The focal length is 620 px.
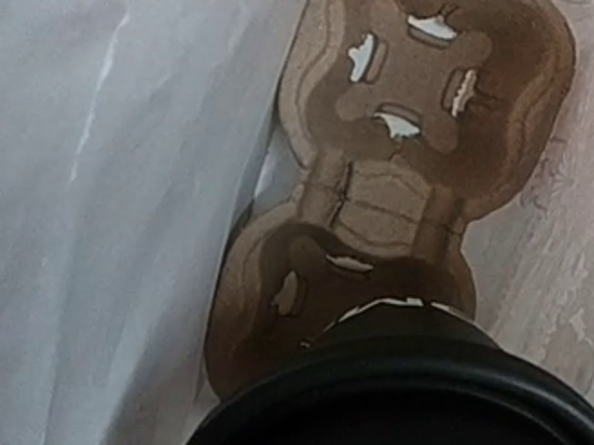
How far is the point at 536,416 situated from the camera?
80mm

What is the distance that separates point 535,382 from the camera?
0.262ft

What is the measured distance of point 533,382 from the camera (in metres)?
0.08

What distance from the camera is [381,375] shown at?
82mm

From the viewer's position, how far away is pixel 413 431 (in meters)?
0.07

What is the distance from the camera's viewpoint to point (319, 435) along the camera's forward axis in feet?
0.26
